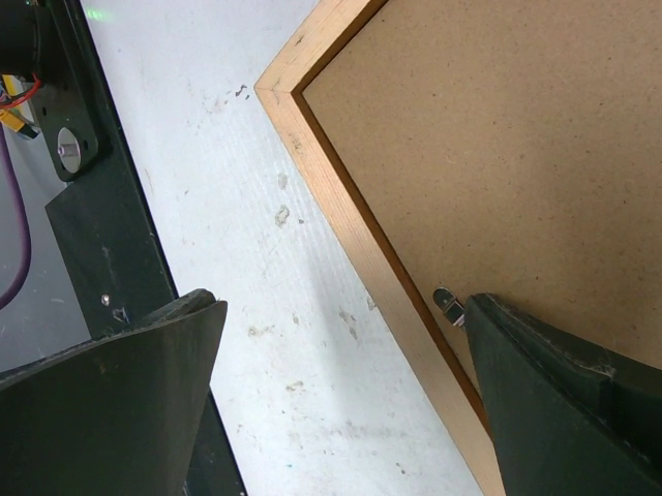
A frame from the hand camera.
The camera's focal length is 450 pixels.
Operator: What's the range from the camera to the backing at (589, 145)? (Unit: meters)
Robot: 0.121 meters.
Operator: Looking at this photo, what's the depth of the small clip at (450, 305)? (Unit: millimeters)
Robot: 155 millimeters.
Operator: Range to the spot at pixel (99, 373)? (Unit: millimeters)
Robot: 83 millimeters.
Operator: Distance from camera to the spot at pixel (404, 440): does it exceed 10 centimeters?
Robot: Yes.
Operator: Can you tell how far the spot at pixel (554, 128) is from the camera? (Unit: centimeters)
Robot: 12.5 centimeters.
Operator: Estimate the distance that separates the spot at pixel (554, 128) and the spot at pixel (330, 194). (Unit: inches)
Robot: 3.1 inches.
